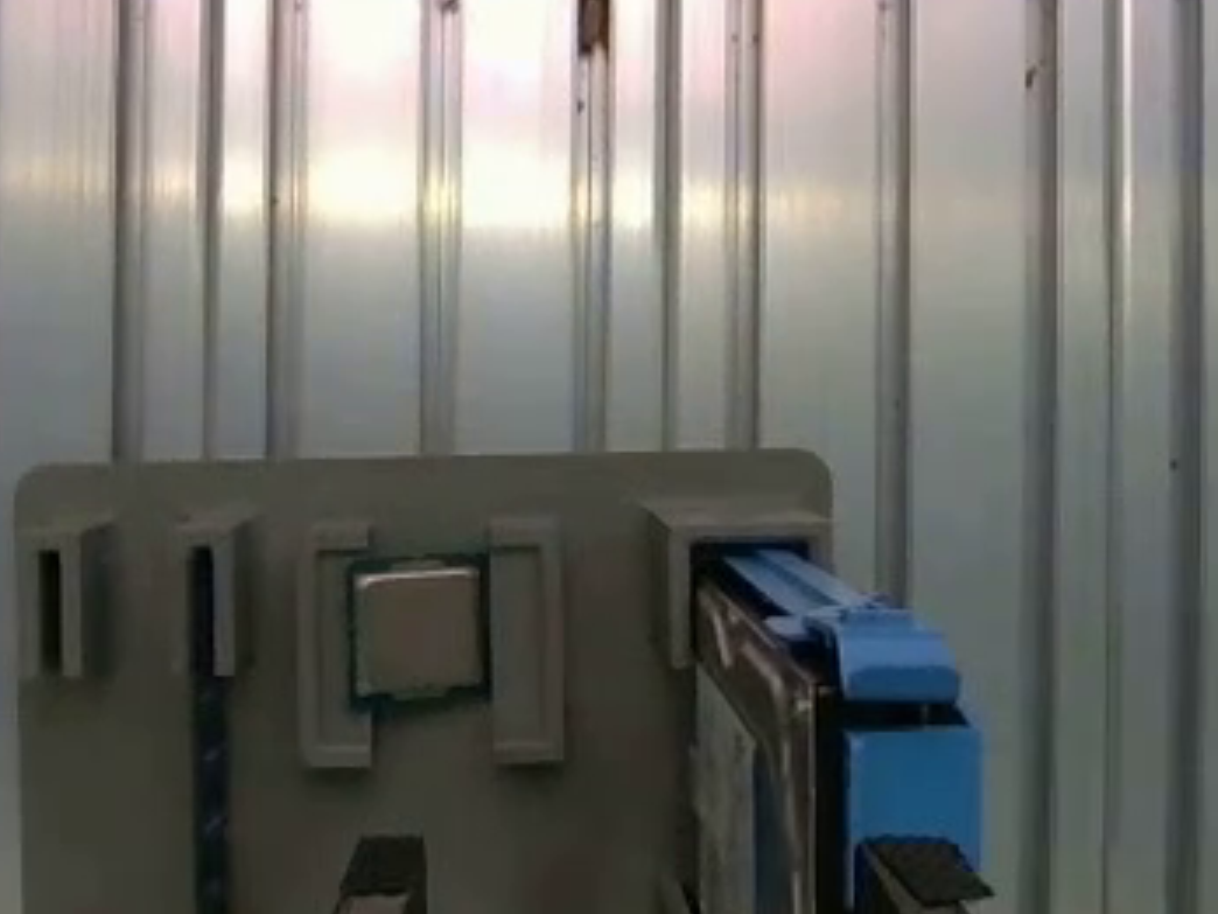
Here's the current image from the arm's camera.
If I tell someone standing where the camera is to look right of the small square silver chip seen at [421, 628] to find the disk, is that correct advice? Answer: Yes
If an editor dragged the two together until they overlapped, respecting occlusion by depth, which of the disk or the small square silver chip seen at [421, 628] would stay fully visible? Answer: The disk
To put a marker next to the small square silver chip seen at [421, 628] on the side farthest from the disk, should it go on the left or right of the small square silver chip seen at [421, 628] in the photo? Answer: Left
